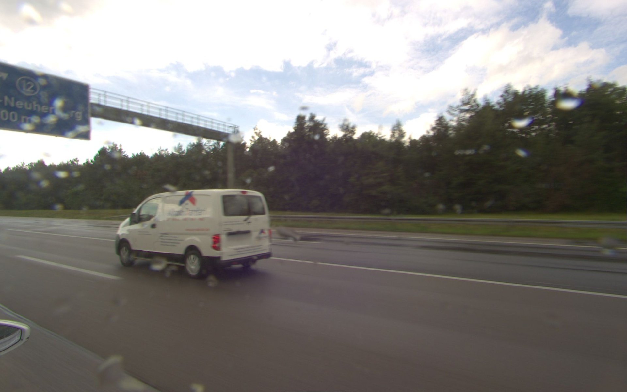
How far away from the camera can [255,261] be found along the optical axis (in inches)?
228

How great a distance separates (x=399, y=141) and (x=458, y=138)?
19.2 ft

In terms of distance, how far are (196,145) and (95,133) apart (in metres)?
40.3

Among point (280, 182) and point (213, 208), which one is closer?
point (213, 208)

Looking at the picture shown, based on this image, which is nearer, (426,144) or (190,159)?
(426,144)

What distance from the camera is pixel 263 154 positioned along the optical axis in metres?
44.1

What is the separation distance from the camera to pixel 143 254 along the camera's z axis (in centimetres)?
745

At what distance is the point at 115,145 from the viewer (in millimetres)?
21854

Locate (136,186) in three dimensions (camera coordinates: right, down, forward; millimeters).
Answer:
(-29062, -2385, 52490)

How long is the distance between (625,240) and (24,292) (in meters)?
19.3

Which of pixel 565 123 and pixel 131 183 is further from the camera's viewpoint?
pixel 131 183

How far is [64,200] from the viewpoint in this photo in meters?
40.6

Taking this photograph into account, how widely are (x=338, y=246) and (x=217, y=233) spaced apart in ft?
21.7

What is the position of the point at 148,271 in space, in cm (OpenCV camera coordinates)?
(-382, 155, 740)

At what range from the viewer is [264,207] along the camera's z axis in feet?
24.5

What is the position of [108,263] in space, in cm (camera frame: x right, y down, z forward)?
(-549, 157, 856)

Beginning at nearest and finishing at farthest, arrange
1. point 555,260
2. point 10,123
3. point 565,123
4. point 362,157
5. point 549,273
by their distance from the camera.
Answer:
point 549,273
point 555,260
point 10,123
point 362,157
point 565,123

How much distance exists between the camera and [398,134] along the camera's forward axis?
3580 centimetres

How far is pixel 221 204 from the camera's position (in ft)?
20.7

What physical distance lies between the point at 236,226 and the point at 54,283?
3.98 metres

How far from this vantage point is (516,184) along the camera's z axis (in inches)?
1295

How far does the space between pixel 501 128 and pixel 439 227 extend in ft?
51.4

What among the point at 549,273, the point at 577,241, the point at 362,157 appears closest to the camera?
the point at 549,273
